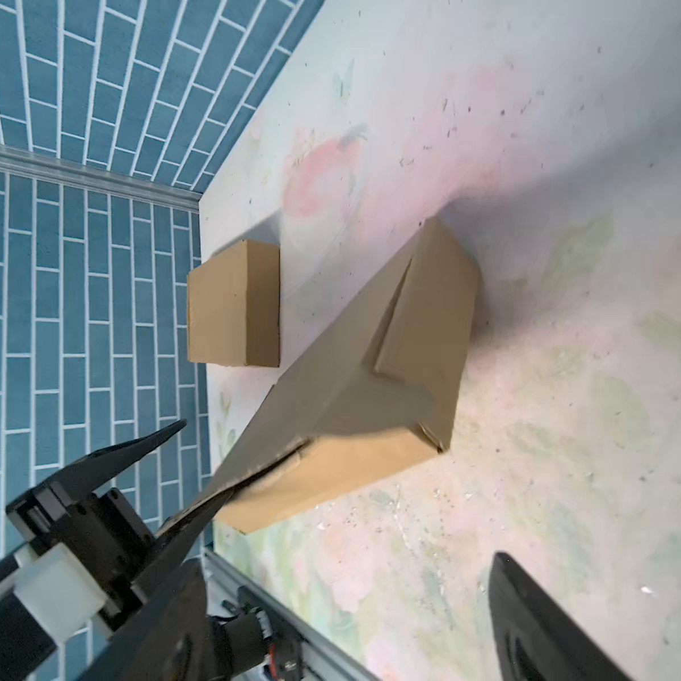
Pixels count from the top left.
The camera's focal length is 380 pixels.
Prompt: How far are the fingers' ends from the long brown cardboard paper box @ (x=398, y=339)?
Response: It measures 120 mm.

